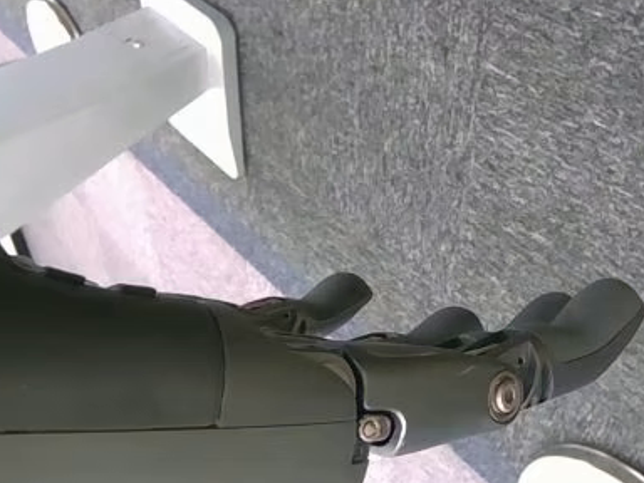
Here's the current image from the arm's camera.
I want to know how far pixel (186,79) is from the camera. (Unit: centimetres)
124.7cm
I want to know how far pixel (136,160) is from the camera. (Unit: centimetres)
182.4cm
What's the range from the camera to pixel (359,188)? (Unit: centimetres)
109.7cm
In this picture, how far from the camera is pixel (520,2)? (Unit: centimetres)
72.0cm
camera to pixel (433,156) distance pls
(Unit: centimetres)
93.2cm
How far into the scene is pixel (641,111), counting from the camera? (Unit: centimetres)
65.5cm
